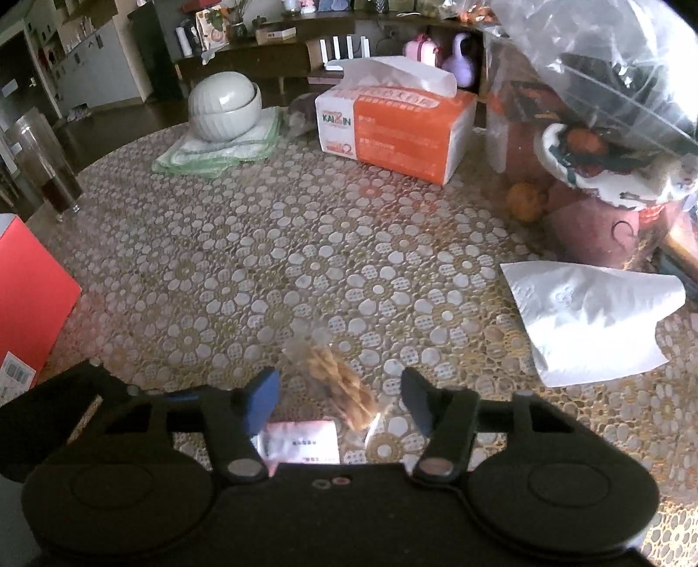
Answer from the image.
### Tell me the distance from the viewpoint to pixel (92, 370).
Somewhere near 5.0 in.

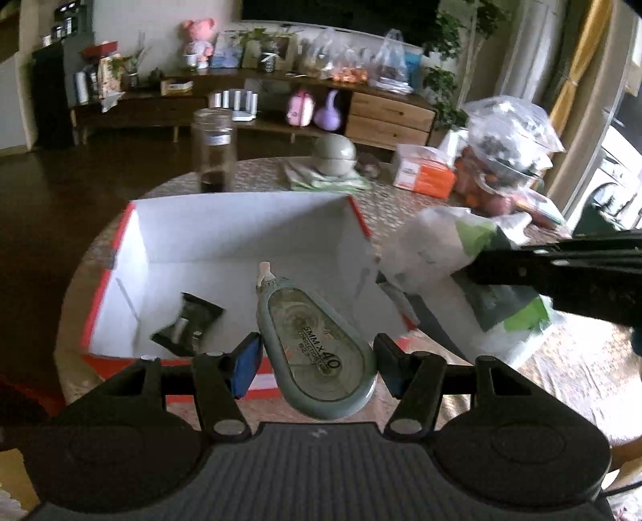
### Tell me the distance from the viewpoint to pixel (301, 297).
Somewhere near 6.2 in.

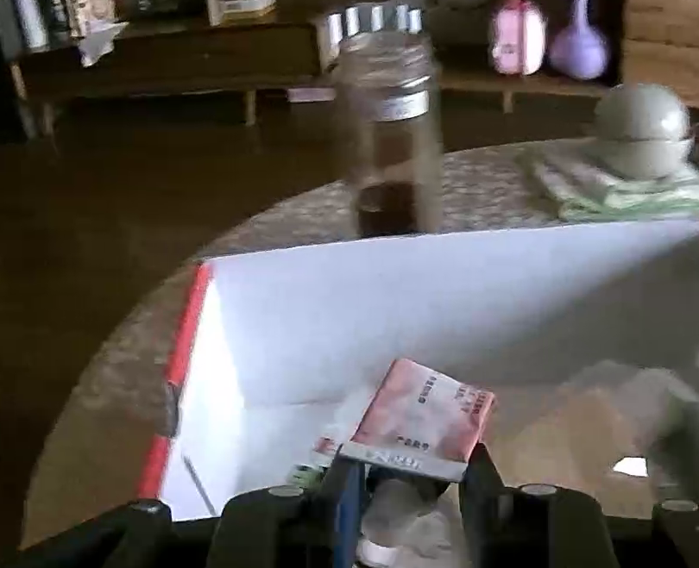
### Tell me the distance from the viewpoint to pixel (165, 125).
Somewhere near 84.7 in.

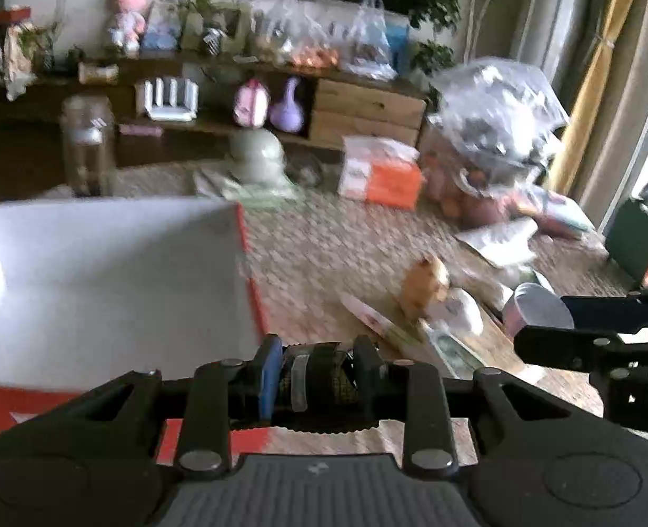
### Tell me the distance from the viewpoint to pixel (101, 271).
Somewhere near 14.7 in.

